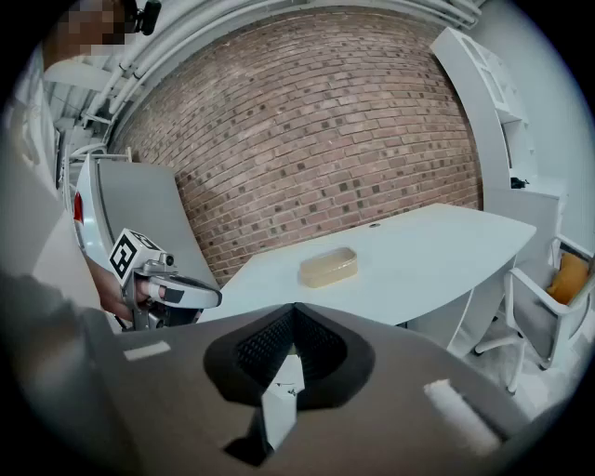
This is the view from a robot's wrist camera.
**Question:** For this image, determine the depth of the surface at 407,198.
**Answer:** Close to 69.3 cm.

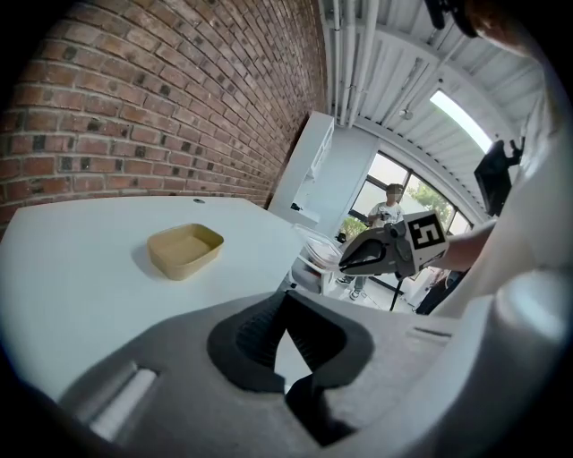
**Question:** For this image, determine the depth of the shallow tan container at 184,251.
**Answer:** Close to 27.0 cm.

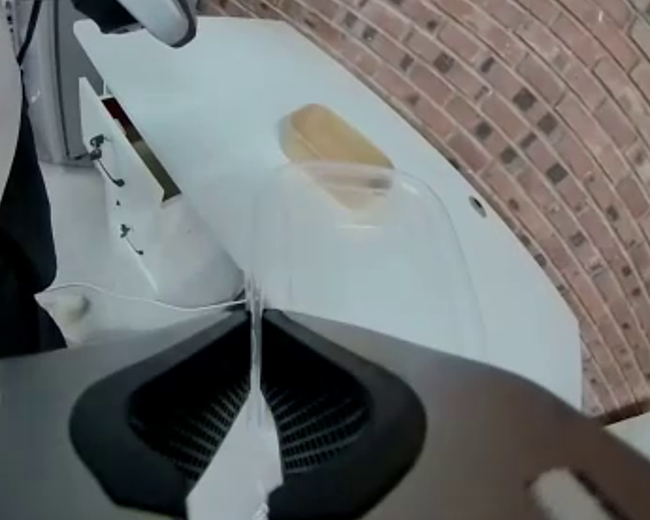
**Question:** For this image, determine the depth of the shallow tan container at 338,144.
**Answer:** Close to 41.7 cm.

